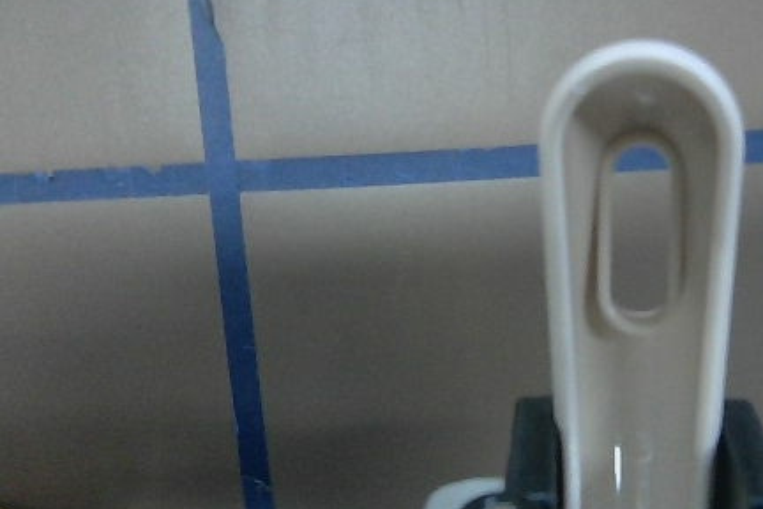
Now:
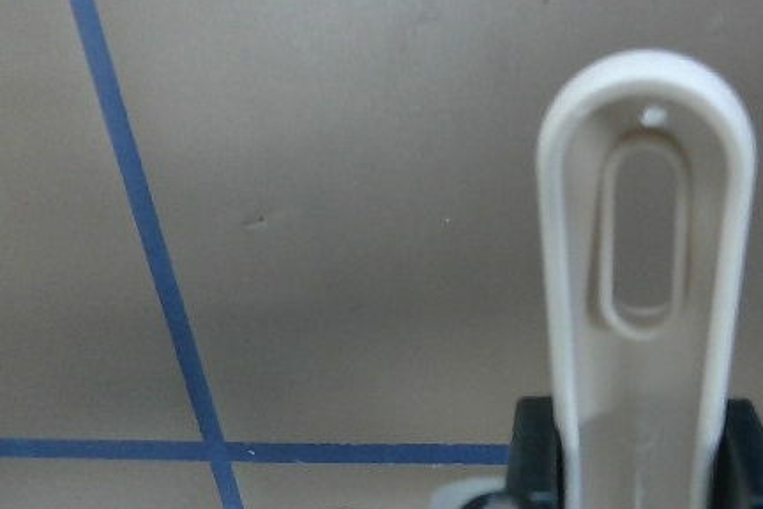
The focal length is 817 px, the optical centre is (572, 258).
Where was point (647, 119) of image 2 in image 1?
moved
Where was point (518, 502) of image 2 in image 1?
on the gripper
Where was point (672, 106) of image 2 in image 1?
moved
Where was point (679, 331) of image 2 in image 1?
moved
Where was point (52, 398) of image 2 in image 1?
out of view
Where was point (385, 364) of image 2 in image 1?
out of view
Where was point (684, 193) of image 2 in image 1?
moved
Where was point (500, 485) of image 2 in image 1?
on the gripper
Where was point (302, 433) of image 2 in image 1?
out of view
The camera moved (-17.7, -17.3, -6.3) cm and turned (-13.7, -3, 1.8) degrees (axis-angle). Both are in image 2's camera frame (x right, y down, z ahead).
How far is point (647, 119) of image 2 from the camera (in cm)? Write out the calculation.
In image 1: it moved, so can't triangulate
Estimated depth: about 12.5 cm
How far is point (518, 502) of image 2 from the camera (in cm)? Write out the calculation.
In image 1: it moves with the camera, so can't triangulate
Estimated depth: about 11.2 cm
